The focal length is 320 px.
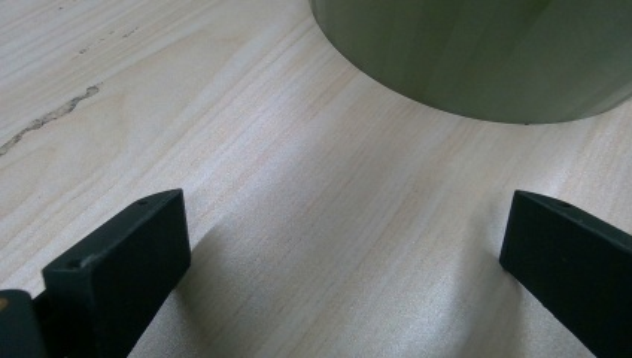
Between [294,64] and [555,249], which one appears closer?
[555,249]

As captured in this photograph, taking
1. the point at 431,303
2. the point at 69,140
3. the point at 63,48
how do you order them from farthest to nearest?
the point at 63,48, the point at 69,140, the point at 431,303

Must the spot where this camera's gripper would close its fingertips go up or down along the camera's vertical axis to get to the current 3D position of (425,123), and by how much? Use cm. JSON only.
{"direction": "up", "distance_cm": 2.9}

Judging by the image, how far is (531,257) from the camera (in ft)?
0.26

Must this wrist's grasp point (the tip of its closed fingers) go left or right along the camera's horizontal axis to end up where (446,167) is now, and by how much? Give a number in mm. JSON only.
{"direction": "right", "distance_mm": 36}

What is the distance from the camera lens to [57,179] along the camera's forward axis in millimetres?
111

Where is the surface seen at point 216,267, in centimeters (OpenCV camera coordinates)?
(-3.0, 2.7, 9.8)

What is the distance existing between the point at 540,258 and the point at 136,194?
119mm

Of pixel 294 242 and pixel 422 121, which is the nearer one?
pixel 294 242

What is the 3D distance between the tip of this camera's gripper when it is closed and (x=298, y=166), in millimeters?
20

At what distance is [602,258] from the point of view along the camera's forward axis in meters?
0.06

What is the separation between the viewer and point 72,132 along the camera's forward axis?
11.9cm

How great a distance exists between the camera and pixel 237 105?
12.5 cm

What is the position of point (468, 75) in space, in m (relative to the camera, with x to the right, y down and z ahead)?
(0.050, -0.034, 0.105)

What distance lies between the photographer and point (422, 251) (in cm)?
10.1

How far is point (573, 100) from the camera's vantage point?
0.11 meters

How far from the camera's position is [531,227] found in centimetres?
7.8

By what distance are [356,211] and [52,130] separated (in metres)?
0.12

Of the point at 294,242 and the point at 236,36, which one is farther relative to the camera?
the point at 236,36

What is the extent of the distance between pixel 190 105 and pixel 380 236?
87 mm

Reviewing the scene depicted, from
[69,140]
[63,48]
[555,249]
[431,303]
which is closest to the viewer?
[555,249]

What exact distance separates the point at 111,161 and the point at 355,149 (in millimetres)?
87

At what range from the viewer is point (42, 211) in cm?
10.5

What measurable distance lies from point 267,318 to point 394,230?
4.7 centimetres

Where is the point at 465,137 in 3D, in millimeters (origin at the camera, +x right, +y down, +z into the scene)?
(55, -15, 119)

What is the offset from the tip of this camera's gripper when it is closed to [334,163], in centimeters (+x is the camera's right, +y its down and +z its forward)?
(-0.3, -1.3, 0.1)

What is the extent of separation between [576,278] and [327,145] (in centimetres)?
7.9
